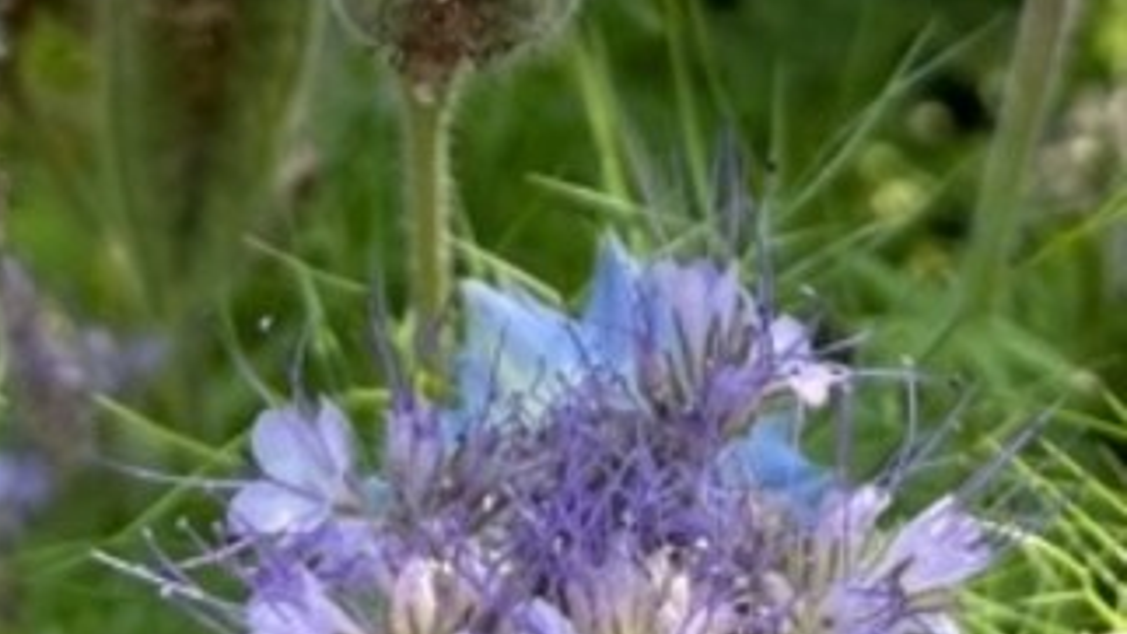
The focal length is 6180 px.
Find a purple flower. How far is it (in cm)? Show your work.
Pixel: (565, 558)
Opposite edges: (166, 593), (957, 502)
Size in the image = sqrt((957 - 166)^2 + (593 - 502)^2) = 796 px
True size ≈ 4.5 cm
Depth = focal length * true size / size in the image = 6180 * 4.5 / 796 = 34.9 cm
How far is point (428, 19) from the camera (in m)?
0.377
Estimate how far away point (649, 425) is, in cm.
35.5
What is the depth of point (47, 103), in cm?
47.7
